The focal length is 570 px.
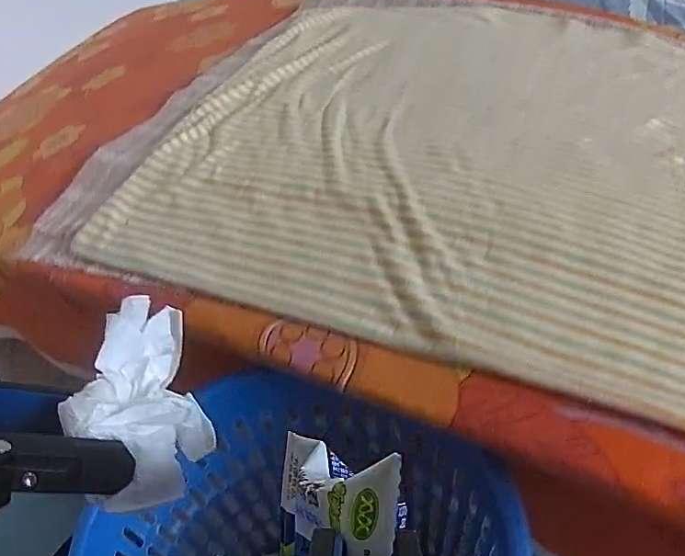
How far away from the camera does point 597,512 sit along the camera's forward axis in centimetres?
25.6

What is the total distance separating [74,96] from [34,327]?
1.131ft

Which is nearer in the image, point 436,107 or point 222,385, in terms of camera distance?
point 222,385

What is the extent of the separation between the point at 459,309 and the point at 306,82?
29.9 centimetres

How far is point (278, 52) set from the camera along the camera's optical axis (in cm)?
55.6

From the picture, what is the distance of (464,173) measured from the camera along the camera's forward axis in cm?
36.0

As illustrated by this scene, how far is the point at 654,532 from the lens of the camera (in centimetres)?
23.0

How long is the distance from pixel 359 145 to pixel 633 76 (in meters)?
0.276

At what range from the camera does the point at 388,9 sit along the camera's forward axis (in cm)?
61.9

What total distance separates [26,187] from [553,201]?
1.565ft

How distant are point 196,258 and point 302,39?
1.126 feet

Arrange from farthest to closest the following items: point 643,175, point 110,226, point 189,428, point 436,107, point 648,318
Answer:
point 436,107 > point 110,226 > point 643,175 > point 648,318 > point 189,428

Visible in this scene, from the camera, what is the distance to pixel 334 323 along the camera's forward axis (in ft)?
0.952

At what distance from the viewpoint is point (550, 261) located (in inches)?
11.68

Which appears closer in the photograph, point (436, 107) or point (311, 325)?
point (311, 325)

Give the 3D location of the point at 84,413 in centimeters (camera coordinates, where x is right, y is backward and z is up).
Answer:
(-9.3, -18.3, -4.5)

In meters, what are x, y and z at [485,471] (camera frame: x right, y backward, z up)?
(0.074, -0.274, -0.099)

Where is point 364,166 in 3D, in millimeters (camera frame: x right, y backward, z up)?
(15, -380, 76)

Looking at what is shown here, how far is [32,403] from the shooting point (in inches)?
7.30

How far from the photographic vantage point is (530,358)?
0.841 feet

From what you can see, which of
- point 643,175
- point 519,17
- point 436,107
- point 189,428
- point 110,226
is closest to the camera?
point 189,428

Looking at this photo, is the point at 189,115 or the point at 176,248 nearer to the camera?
the point at 176,248

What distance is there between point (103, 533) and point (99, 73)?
2.163ft
